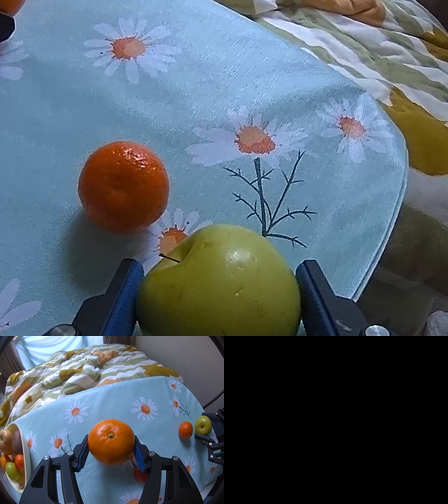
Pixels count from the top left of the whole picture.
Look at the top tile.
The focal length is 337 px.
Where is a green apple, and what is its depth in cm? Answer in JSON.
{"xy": [219, 302], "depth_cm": 8.9}
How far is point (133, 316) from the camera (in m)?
0.103
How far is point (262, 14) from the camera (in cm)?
57.0
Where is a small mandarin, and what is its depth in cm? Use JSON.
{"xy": [122, 186], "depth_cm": 12.1}
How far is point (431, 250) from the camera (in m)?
0.318
